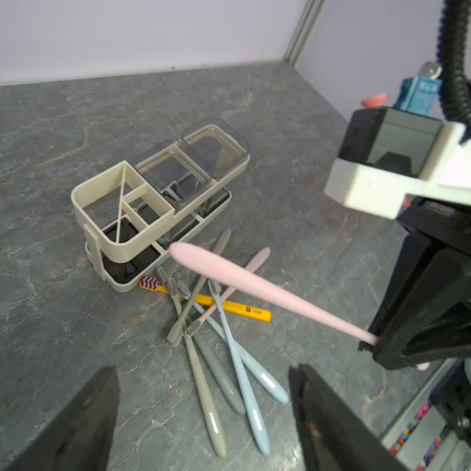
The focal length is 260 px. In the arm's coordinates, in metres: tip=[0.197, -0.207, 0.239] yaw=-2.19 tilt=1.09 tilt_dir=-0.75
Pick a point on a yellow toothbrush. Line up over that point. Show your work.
Yellow toothbrush: at (227, 304)
Spot straight below the gripper: (150, 411)
Error right in the picture ~ 0.088 m
Error up in the picture ~ 0.112 m
Picture right, in the arm's axes = (cos(yaw), sin(yaw)) = (cos(-2.19), sin(-2.19)) = (-0.580, -0.814)
Picture up, in the arm's axes = (-sin(yaw), cos(yaw)) = (0.814, -0.580)
Move = error right * picture right + error up * picture up = 0.088 * (-0.580, -0.814) + 0.112 * (0.814, -0.580) = (0.040, -0.137) m
New position = tip + move = (0.197, -0.207) + (0.040, -0.137) = (0.237, -0.344) m
Length of the move = sqrt(0.040**2 + (-0.137)**2) = 0.143 m
Lined up to begin with (within 0.02 m)? 0.143 >= 0.02, so no
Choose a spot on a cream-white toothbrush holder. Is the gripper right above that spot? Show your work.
Cream-white toothbrush holder: at (81, 203)
Spot straight below the gripper: (150, 411)
Error right in the picture ~ -0.095 m
Error up in the picture ~ 0.163 m
Picture right, in the arm's axes = (cos(yaw), sin(yaw)) = (cos(-2.19), sin(-2.19)) = (-0.580, -0.814)
Picture up, in the arm's axes = (-sin(yaw), cos(yaw)) = (0.814, -0.580)
Move = error right * picture right + error up * picture up = -0.095 * (-0.580, -0.814) + 0.163 * (0.814, -0.580) = (0.188, -0.017) m
New position = tip + move = (0.197, -0.207) + (0.188, -0.017) = (0.385, -0.224) m
Length of the move = sqrt(0.188**2 + (-0.017)**2) = 0.189 m
Lined up (within 0.02 m)? 0.189 >= 0.02, so no
